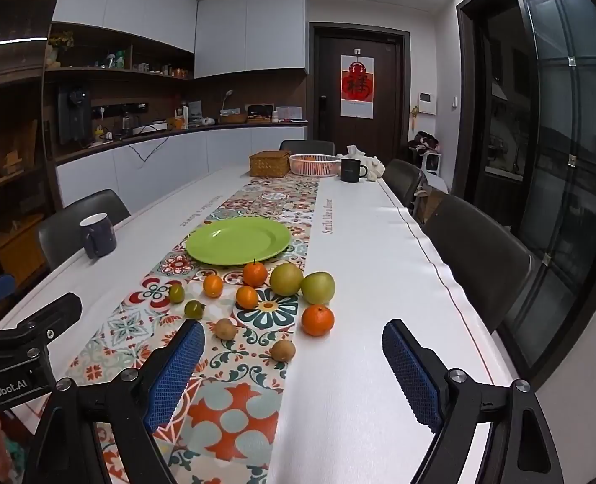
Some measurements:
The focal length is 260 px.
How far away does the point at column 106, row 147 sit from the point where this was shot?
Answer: 40.1 inches.
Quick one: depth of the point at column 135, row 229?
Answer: 24.5 inches.
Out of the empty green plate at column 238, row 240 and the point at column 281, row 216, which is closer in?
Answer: The empty green plate at column 238, row 240.
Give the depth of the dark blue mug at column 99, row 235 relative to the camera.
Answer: 18.2 inches.
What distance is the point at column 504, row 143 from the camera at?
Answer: 76.8 inches.
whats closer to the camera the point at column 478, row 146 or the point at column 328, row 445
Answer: The point at column 328, row 445.
